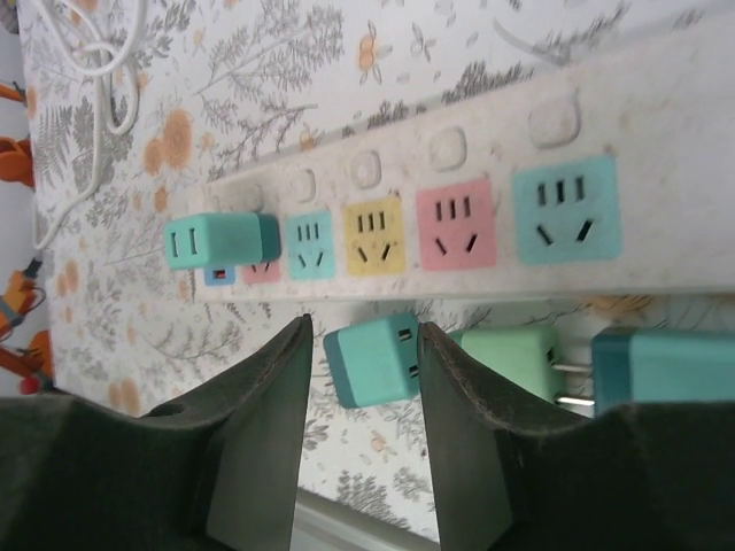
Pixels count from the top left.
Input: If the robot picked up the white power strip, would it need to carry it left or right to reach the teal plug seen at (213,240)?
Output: left
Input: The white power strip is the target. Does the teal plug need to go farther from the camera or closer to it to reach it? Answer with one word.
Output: closer
